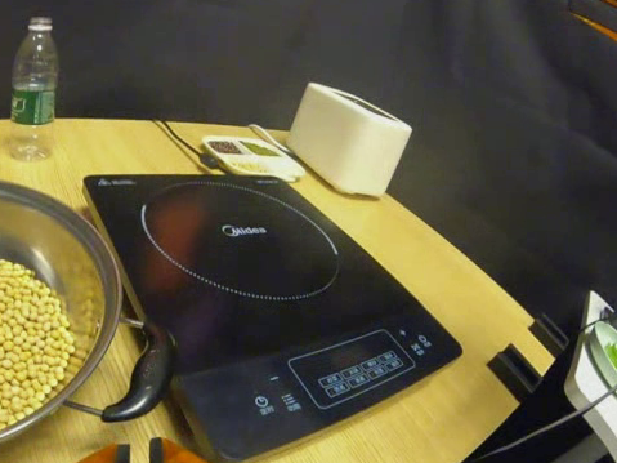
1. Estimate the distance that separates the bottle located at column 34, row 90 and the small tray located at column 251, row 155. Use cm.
~37.6 centimetres
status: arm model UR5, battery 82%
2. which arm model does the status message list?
the arm model is listed as UR5.
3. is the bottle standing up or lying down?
standing upright
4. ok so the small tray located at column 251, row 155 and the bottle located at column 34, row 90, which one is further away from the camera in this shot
The small tray is further.
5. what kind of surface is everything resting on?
a light wooden tabletop
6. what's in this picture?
a black induction cooktop sits on a table with a pan of soybeans, a plastic bottle, a white toaster and a small divided tray around it.
